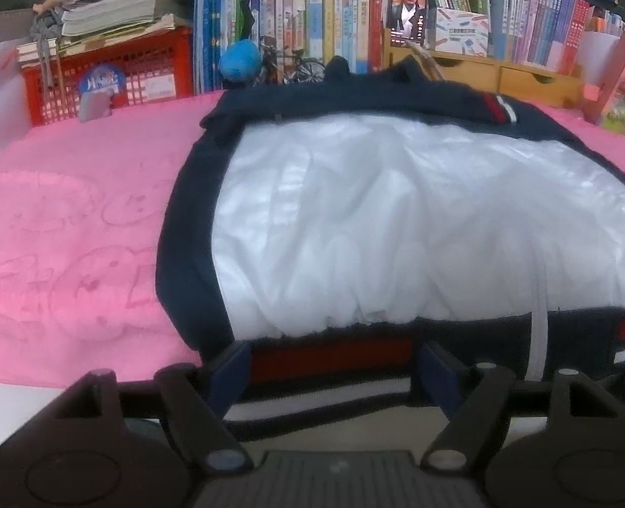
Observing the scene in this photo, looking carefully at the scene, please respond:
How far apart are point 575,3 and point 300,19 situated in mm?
640

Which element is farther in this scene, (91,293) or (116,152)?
(116,152)

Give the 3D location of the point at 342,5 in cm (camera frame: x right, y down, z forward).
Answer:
(5.0, -47.0, 60.3)

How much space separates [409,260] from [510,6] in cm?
74.9

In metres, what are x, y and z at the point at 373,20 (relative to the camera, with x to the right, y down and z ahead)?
(0.107, -0.437, 0.604)

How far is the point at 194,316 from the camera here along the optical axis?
0.536 ft

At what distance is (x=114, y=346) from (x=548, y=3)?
0.953 metres

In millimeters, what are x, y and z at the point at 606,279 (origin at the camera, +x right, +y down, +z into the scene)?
(172, 15, 172)

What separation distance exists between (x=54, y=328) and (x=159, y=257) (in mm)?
74

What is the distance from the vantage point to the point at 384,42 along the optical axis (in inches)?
24.34

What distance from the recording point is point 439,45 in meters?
0.622

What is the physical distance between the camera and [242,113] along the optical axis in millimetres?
408

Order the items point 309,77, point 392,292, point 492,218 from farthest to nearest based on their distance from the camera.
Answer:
point 309,77 → point 492,218 → point 392,292

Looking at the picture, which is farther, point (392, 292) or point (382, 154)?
point (382, 154)

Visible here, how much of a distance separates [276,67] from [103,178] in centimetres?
45.5

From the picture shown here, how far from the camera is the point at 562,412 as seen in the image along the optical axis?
62 mm

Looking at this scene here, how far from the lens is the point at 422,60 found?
0.625 metres

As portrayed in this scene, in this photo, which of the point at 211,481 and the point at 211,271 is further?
the point at 211,271

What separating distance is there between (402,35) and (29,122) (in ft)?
2.518

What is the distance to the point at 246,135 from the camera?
34.8 cm

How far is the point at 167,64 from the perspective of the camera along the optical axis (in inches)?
22.75

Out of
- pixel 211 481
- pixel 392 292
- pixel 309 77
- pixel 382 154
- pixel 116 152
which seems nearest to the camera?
pixel 211 481

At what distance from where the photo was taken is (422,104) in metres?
0.433
